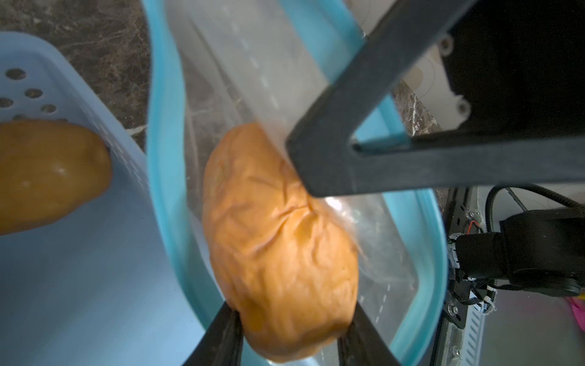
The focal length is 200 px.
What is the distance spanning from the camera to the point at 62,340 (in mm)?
141

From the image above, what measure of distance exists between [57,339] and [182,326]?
77 mm

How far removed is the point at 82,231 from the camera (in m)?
0.161

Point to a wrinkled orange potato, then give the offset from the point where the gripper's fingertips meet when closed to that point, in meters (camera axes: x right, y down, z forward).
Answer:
[278, 240], offset (-0.004, -0.033, -0.028)

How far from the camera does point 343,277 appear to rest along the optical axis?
2.79 inches

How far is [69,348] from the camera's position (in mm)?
141

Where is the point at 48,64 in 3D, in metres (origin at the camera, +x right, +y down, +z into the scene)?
(-0.144, -0.065, 0.122)

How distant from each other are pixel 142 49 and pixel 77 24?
0.055 metres

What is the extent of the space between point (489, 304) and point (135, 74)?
0.587m

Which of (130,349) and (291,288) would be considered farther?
(130,349)

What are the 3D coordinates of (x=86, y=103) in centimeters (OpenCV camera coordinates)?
(-12.3, -4.4, 12.4)

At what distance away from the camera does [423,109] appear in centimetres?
46.0

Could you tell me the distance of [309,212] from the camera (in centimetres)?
7.1

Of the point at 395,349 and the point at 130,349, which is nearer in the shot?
the point at 395,349

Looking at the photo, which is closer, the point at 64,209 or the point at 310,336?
the point at 310,336

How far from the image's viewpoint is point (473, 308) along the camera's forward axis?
331mm

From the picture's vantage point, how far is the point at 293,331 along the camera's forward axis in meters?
0.067

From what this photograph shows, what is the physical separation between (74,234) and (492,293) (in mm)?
504
